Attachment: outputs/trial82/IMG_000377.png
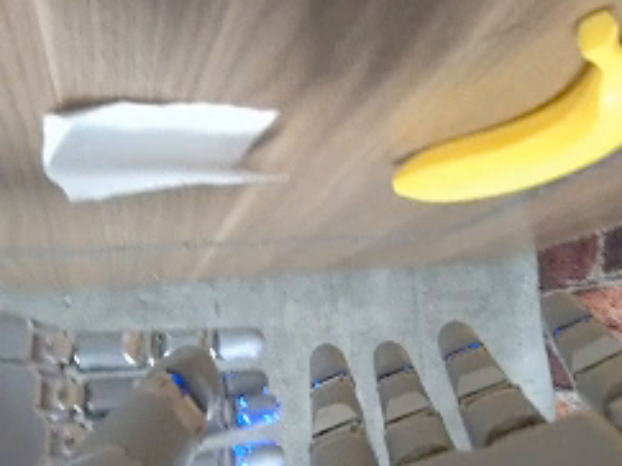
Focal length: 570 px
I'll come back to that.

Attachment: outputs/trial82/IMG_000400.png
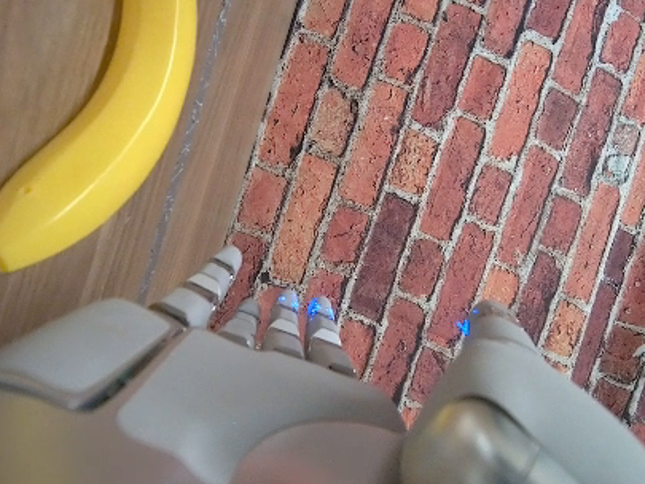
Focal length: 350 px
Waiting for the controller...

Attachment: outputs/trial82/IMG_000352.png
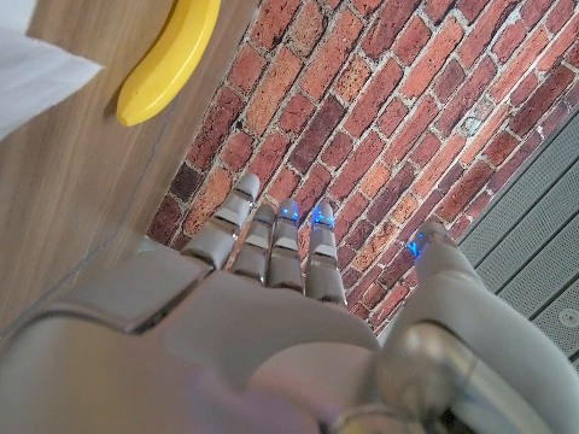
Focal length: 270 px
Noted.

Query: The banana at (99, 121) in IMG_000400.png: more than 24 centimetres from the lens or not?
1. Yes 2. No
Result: 2.
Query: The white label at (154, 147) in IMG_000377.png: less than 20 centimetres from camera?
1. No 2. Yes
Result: 1.
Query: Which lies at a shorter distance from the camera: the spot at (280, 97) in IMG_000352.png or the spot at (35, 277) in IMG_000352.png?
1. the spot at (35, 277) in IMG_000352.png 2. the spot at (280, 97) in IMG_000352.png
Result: 1.
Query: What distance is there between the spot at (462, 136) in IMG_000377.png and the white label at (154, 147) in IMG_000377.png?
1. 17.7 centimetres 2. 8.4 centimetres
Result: 1.
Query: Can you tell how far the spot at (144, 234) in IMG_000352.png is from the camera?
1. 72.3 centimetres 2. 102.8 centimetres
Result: 1.
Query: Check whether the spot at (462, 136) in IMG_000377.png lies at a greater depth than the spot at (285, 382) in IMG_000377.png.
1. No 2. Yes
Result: 1.
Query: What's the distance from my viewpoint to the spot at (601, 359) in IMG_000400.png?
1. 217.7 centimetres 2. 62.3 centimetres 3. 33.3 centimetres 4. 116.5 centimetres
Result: 2.
